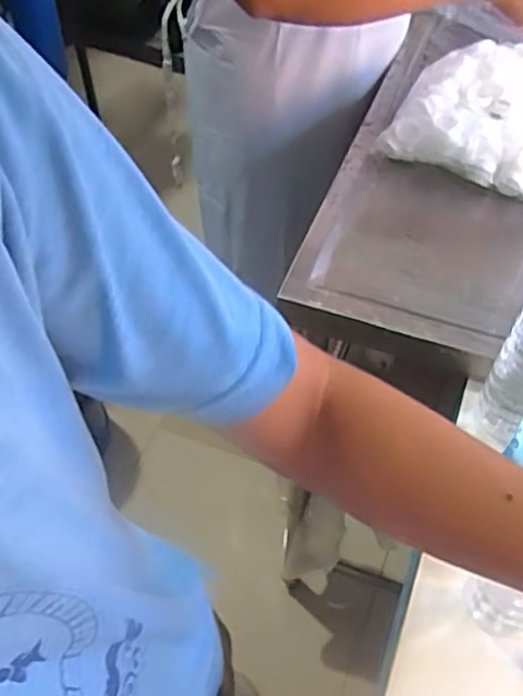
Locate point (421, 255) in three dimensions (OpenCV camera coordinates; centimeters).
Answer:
(17.6, -10.1, 76.5)

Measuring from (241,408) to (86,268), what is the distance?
0.338 ft

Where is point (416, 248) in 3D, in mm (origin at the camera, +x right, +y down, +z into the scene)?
(172, -109, 771)

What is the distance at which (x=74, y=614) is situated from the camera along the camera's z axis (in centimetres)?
29.1

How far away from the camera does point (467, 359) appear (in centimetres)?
67.9

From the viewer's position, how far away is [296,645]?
1.365m

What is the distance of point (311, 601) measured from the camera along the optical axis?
1407 millimetres

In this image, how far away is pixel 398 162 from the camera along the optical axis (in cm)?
85.5

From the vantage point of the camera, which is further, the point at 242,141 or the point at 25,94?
the point at 242,141

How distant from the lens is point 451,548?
1.110 feet

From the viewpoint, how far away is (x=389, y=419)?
34.5 cm

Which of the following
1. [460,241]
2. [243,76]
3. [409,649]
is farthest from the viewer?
[243,76]

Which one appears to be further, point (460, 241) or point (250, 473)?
point (250, 473)

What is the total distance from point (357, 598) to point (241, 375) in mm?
1201

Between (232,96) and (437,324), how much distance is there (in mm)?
471

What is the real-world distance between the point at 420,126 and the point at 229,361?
0.621 meters

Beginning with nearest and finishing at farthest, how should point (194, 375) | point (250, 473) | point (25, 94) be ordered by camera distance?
1. point (25, 94)
2. point (194, 375)
3. point (250, 473)

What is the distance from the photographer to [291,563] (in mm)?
1187

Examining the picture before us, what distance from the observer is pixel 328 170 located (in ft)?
3.330

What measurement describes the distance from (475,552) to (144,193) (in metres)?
0.227

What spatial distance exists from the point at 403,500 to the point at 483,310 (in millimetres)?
427

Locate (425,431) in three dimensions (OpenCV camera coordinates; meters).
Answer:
(0.082, 0.042, 0.341)

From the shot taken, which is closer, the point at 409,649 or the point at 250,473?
the point at 409,649
